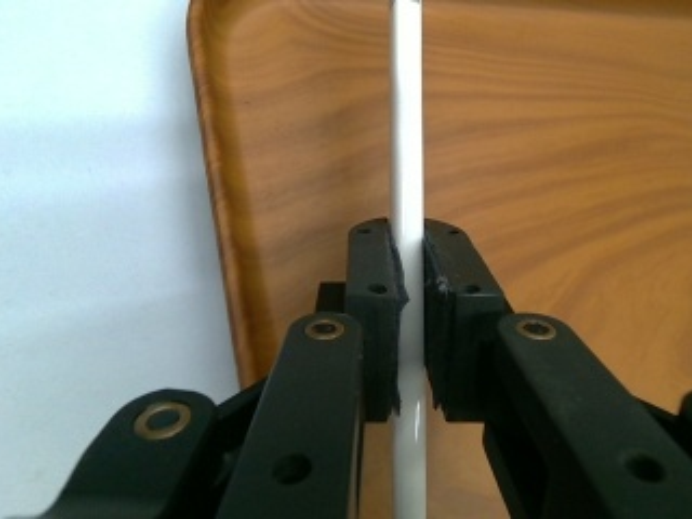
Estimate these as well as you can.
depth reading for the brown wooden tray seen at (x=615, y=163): 5.9in
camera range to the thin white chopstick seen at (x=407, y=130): 3.7in
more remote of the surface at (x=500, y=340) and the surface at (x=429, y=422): the surface at (x=429, y=422)
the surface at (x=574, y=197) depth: 5.5in
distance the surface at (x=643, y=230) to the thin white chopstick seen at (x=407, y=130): 3.9in
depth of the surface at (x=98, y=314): 4.0in
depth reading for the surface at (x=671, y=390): 5.1in
